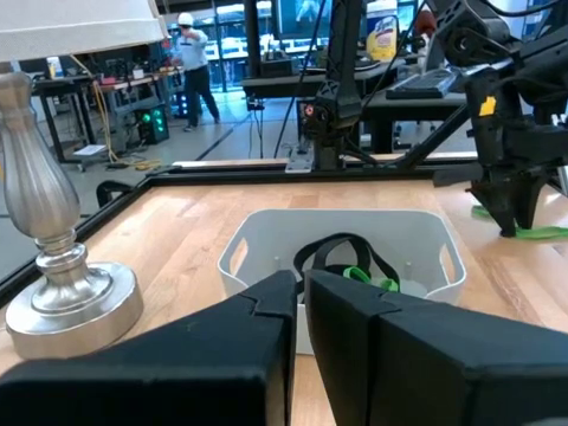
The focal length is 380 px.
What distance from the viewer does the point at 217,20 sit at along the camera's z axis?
166.78 inches

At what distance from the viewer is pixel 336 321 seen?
0.271ft

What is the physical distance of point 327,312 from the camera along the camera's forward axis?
0.087 meters

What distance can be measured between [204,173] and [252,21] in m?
0.765

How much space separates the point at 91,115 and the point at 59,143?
0.498m

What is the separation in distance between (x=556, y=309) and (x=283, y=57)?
3.921ft

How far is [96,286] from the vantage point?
37.4 cm

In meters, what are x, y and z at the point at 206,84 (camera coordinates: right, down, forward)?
(-0.879, -1.447, 4.280)

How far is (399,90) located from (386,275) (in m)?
0.926

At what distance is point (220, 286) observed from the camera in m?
0.440

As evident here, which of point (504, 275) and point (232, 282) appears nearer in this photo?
point (232, 282)

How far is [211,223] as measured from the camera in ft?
1.975

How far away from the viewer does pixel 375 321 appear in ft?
0.218

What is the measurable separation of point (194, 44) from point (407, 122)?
3.499 metres

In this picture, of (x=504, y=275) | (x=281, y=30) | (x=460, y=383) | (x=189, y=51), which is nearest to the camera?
(x=460, y=383)

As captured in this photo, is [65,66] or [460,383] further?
[65,66]

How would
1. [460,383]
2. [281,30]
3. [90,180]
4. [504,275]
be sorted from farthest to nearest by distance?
1. [90,180]
2. [281,30]
3. [504,275]
4. [460,383]

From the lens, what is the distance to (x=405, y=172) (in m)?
0.720

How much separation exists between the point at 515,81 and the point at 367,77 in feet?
2.623

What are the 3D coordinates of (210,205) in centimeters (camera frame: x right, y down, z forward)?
(-13.2, -1.4, 67.2)

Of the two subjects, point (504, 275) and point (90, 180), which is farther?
point (90, 180)

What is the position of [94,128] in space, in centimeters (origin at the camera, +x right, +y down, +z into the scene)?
(-210.1, -93.6, 410.2)

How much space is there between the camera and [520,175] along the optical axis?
19.38 inches
